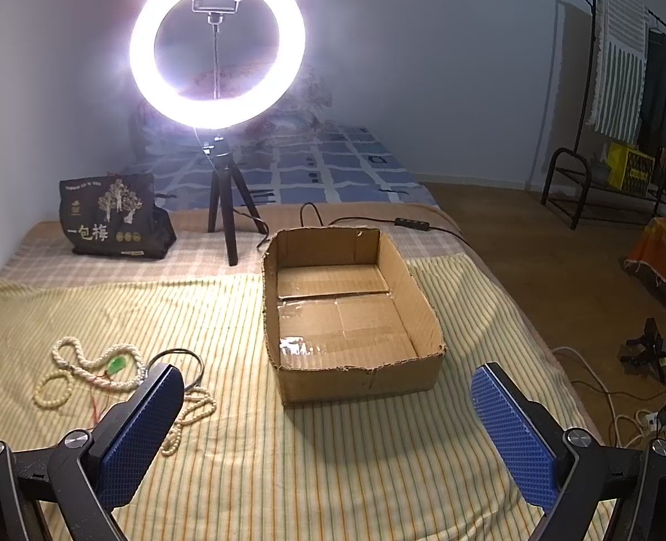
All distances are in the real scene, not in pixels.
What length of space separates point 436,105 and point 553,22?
1011 mm

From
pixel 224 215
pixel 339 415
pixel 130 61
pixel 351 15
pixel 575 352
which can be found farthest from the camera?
pixel 351 15

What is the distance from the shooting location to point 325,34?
1389 mm

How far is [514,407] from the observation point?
8.0 centimetres

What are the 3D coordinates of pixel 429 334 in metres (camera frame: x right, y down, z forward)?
(0.105, 0.070, 0.361)

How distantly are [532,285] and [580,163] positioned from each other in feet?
4.078

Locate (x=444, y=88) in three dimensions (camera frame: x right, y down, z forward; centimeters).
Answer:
(60.6, -97.7, 159.4)

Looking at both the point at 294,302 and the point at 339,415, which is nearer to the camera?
the point at 339,415

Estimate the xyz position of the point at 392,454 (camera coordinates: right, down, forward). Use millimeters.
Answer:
(56, 170, 281)

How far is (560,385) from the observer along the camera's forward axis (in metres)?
0.340

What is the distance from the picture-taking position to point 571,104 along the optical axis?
1618mm

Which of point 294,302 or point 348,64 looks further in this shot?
point 348,64

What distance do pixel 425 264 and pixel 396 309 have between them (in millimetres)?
127

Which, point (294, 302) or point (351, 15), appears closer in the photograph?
point (294, 302)

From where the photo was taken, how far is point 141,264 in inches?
20.42

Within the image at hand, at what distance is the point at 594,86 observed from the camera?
4.047 ft

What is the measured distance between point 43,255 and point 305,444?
0.649 meters

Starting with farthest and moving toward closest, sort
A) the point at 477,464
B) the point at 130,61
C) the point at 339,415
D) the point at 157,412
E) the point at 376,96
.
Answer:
the point at 376,96 → the point at 130,61 → the point at 339,415 → the point at 477,464 → the point at 157,412

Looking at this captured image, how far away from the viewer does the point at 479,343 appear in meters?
0.399

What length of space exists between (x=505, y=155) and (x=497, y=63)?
1.896 ft

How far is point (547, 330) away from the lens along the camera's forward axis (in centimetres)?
90.7

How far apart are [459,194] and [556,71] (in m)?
1.073

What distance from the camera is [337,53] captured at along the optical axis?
1.449 meters
